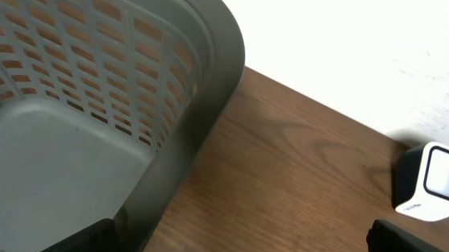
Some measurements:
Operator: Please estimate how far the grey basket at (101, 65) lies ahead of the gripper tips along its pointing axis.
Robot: 0.192 m
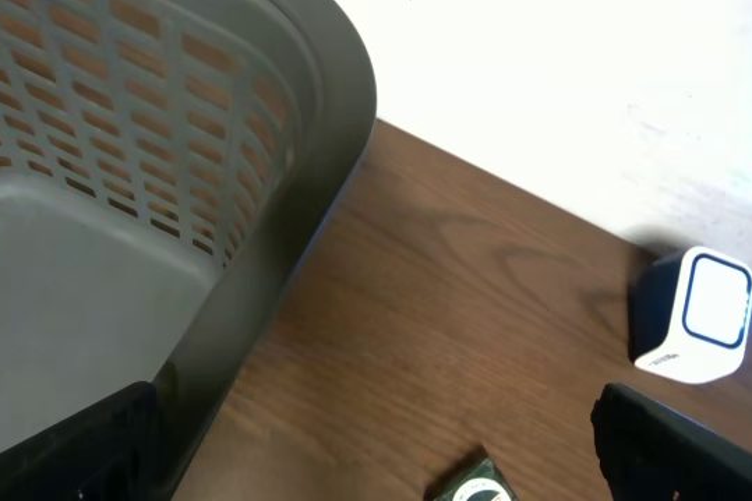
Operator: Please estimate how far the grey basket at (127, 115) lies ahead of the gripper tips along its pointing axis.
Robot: 0.190 m
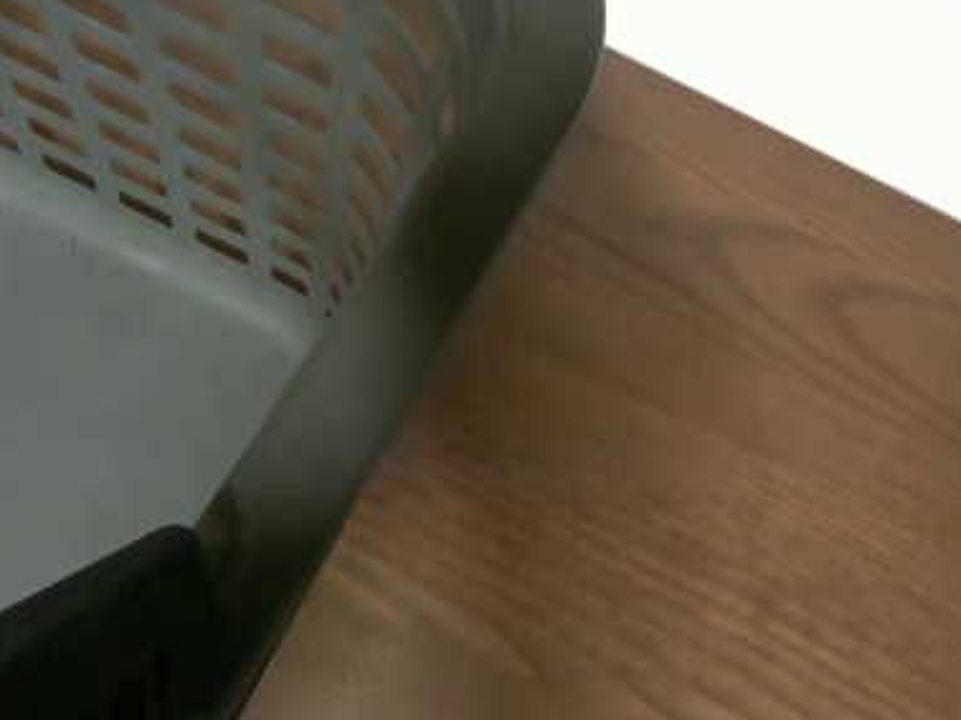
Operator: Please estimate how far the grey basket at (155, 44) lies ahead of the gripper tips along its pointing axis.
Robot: 0.183 m
